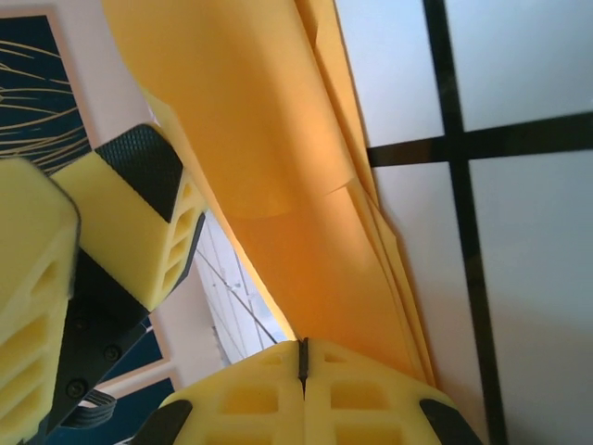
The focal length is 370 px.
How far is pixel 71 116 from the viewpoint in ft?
2.074

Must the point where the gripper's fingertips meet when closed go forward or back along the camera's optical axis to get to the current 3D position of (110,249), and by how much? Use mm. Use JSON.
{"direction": "forward", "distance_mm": 25}

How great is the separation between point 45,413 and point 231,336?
377 millimetres

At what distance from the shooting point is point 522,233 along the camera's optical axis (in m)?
0.048

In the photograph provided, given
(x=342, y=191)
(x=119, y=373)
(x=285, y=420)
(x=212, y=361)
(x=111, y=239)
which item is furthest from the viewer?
(x=212, y=361)

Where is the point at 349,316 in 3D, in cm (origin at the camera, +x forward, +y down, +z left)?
(9.1, 2.2, -1.3)

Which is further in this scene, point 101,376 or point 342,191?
point 101,376

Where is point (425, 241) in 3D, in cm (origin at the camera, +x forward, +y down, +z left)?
(6.6, 0.3, -2.4)

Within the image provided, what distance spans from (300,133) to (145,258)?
6.8 centimetres

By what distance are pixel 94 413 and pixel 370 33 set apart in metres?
0.171

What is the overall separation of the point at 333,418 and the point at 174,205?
72mm

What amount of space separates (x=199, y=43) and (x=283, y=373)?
73mm

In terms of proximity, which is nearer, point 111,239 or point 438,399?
point 438,399

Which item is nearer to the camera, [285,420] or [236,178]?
[285,420]

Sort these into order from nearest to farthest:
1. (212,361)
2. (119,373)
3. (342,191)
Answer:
(342,191)
(119,373)
(212,361)

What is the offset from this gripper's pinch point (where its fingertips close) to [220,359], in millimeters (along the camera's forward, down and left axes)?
(701, 254, 166)

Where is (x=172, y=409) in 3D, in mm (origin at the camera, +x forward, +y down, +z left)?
(61, 31, 21)

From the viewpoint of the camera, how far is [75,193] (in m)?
0.112

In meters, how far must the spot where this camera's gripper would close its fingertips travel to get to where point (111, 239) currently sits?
0.072

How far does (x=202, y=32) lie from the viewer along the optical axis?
0.264 feet

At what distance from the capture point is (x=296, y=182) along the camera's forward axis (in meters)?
0.087

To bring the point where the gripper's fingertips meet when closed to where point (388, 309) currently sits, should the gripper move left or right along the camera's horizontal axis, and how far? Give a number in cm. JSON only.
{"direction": "right", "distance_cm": 1.8}

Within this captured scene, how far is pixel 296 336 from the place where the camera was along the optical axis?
100 mm

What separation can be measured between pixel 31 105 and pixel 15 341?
706mm

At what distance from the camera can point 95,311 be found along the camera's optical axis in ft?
0.430

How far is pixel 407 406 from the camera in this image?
6.1 centimetres

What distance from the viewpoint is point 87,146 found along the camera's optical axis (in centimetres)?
64.7
